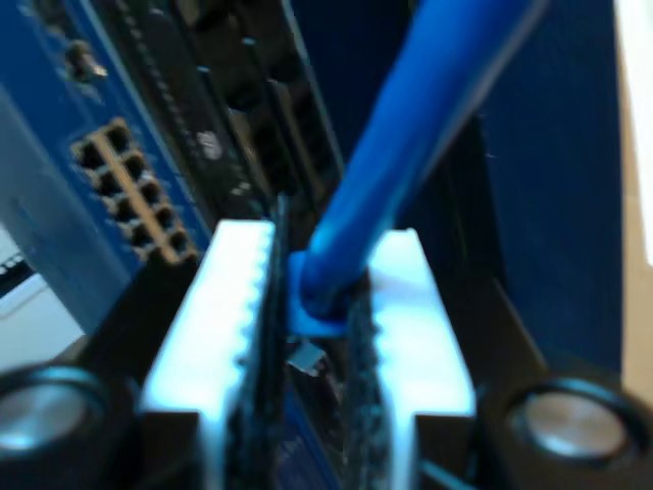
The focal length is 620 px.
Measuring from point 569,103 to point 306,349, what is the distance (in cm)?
22.4

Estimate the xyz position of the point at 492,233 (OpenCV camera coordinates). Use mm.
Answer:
(130, -8, 511)

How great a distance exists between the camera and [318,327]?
10.6 cm

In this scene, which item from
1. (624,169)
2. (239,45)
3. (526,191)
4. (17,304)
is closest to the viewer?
(239,45)

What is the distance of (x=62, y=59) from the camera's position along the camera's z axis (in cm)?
25.2

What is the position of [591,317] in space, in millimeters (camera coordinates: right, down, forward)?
(205, 60, 498)

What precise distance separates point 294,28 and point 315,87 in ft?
0.105

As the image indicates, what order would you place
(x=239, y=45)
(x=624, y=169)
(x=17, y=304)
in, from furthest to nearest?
(x=17, y=304) → (x=624, y=169) → (x=239, y=45)

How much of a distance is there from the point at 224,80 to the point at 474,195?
25.7 cm

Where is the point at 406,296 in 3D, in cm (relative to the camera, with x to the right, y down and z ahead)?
(1.0, 0.8, 8.8)

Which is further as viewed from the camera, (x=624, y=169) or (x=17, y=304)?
(x=17, y=304)

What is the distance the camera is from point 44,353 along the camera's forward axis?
328.2 cm

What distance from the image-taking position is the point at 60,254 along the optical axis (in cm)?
36.6

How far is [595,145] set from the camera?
396mm

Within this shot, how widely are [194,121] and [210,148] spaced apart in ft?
0.048

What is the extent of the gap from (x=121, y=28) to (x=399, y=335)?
0.224m

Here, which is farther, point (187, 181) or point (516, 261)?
point (516, 261)

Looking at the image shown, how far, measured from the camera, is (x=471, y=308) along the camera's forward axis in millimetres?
86

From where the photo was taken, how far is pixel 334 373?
374 millimetres

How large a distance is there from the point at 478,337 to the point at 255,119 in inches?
9.29

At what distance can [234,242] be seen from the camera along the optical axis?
0.102 meters

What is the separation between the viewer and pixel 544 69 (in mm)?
394
